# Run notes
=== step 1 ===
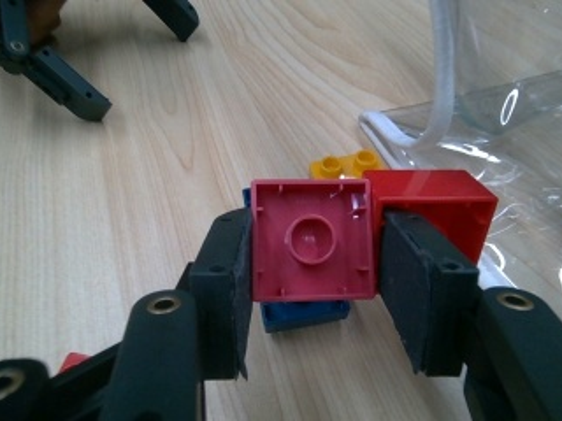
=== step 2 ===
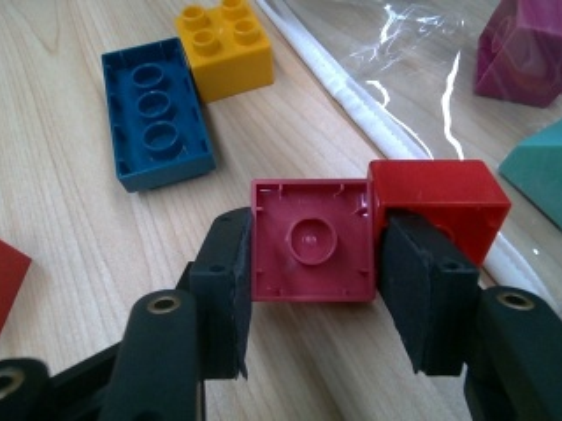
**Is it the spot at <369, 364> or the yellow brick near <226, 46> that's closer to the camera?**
The spot at <369, 364>.

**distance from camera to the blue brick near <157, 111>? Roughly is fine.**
~145 millimeters.

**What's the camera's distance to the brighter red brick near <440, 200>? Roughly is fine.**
~85 millimeters.

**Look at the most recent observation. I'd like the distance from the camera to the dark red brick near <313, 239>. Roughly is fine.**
~94 millimeters.

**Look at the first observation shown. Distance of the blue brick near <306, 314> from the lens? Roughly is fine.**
~137 millimeters.

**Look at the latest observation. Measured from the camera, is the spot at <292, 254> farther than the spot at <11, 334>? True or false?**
False.

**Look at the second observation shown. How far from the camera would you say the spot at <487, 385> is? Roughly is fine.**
~65 millimeters.

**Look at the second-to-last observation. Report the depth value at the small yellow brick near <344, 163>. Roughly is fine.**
~174 millimeters.

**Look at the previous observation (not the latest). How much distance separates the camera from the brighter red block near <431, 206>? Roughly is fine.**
~95 millimeters.

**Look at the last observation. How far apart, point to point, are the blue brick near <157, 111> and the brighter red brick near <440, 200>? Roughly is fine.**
~108 millimeters.

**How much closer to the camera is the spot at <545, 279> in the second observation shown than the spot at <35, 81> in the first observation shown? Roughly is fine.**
86 millimeters.

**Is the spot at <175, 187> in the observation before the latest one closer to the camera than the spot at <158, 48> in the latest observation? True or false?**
False.

